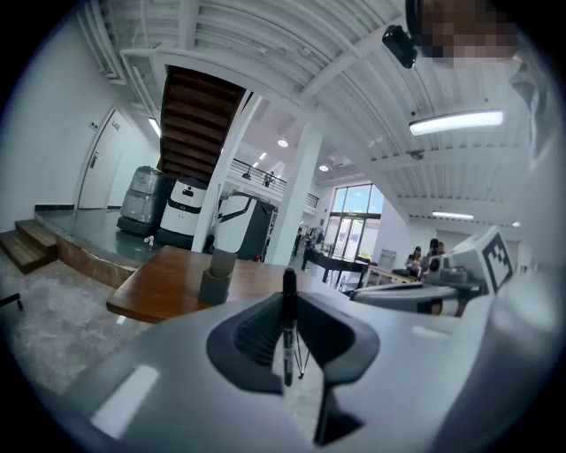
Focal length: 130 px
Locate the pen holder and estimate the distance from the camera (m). (217, 282), 0.35 m
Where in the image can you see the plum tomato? There isn't a plum tomato in this view.
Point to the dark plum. I don't see any dark plum in this image.
